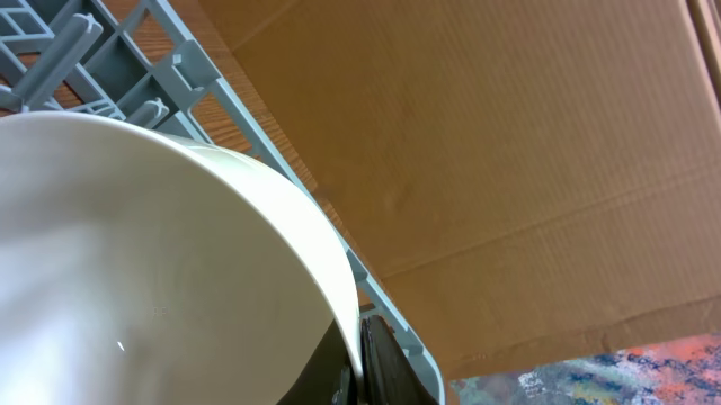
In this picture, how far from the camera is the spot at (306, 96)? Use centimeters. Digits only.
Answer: 47.1
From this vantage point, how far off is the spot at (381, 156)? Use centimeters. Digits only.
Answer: 47.4
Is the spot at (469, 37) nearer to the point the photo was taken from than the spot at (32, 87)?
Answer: No.
